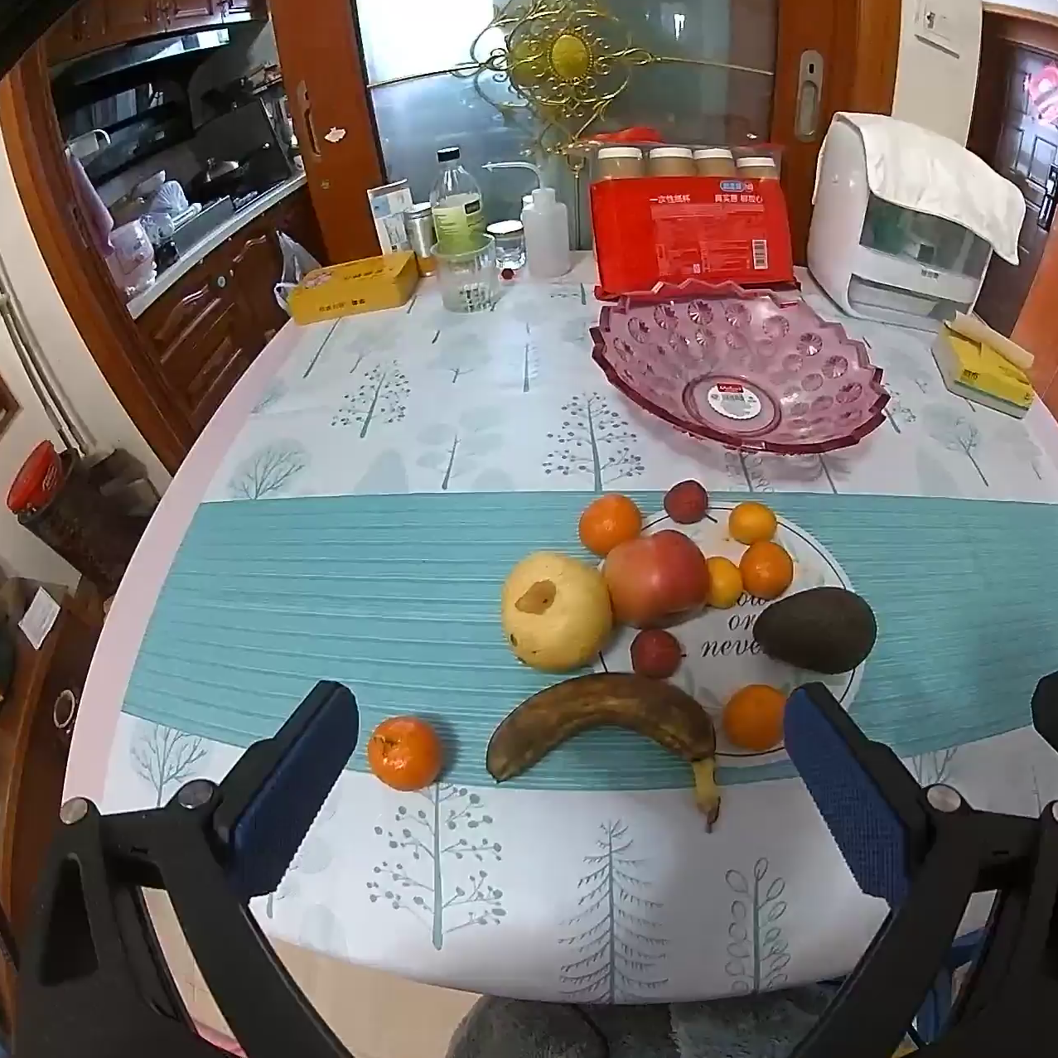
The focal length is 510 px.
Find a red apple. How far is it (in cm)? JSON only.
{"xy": [657, 577], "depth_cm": 29.6}
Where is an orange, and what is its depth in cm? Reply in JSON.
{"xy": [403, 753], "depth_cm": 25.8}
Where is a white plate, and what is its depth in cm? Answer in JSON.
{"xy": [722, 655], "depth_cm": 32.1}
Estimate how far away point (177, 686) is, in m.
0.314
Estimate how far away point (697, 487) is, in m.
0.369
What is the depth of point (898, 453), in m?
0.425
